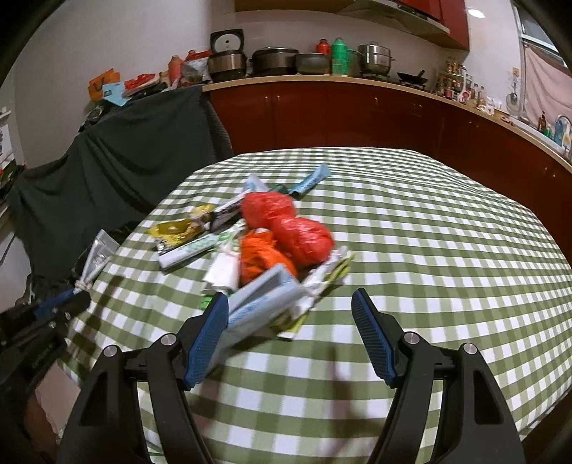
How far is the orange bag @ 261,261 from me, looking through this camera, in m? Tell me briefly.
The z-distance from the camera to the orange bag @ 261,261 is 0.157 m.
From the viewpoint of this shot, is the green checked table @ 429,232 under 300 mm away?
Yep
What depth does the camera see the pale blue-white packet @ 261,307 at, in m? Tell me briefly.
In camera coordinates, the pale blue-white packet @ 261,307 has a depth of 0.126 m.
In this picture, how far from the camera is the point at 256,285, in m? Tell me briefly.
The point at 256,285 is at a depth of 0.128 m.
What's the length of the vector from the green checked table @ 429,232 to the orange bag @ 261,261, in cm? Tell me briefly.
The green checked table @ 429,232 and the orange bag @ 261,261 sit about 20.7 cm from each other.
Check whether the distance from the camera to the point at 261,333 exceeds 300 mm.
Nope
